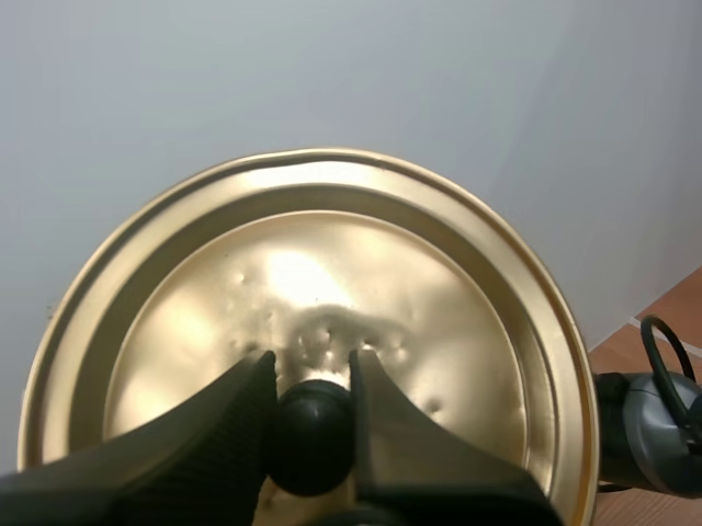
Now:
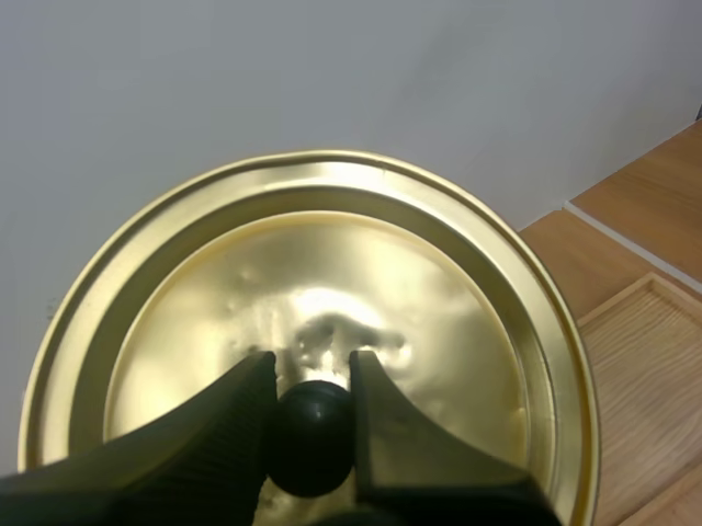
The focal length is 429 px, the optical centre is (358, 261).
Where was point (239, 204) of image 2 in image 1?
moved
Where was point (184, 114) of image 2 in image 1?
hidden
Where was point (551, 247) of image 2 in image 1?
[624, 362]
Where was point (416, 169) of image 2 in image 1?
moved
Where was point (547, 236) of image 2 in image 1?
[619, 351]
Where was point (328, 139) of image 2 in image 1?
hidden
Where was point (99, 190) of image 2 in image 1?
hidden
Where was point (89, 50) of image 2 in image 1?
hidden
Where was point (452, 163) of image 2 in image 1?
hidden
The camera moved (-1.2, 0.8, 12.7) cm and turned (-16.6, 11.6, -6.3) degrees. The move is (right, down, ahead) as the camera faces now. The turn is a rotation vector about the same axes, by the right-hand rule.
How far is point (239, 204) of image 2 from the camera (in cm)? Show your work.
Match in image 1: it moved, so can't triangulate
Estimated depth ~ 13.8 cm
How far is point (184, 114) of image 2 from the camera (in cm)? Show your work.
Match in image 1: hidden, so can't triangulate
Estimated depth ~ 27.9 cm
